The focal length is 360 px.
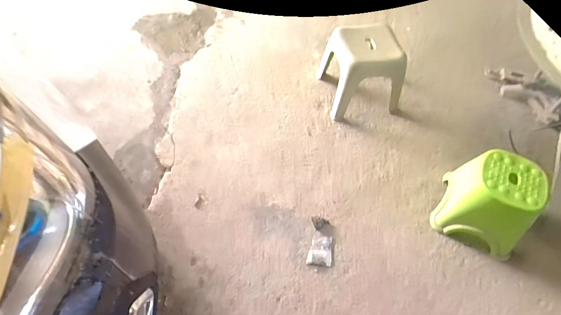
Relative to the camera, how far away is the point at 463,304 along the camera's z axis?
3.998 feet

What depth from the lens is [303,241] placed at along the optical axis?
1.32m

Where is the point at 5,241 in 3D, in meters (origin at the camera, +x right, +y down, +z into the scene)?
(-0.347, 0.106, 0.448)

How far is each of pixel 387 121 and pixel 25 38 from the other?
194.1 centimetres

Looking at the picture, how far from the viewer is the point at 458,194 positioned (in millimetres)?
1268

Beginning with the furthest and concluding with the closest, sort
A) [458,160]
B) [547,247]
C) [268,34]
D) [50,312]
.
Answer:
[268,34] > [458,160] > [547,247] > [50,312]

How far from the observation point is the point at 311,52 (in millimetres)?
1909

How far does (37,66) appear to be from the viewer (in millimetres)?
1724

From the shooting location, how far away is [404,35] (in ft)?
6.60

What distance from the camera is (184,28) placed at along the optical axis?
2.08 metres

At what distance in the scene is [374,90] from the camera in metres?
1.76

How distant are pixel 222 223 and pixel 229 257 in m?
0.14

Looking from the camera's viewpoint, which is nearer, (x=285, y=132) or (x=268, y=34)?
(x=285, y=132)

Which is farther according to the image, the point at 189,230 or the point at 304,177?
the point at 304,177

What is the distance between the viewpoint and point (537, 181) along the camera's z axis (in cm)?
113.5

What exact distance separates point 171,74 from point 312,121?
791mm

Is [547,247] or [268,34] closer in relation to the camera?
[547,247]

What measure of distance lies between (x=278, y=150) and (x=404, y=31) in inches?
42.83

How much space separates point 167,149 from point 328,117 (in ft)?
2.44

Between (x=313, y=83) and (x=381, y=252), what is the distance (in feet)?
2.95

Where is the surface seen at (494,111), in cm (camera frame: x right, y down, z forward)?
(93.8, -20.2, 156.2)

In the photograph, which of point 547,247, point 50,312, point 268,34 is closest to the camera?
point 50,312

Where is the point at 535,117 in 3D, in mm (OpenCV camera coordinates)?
(1136, -177, 1588)
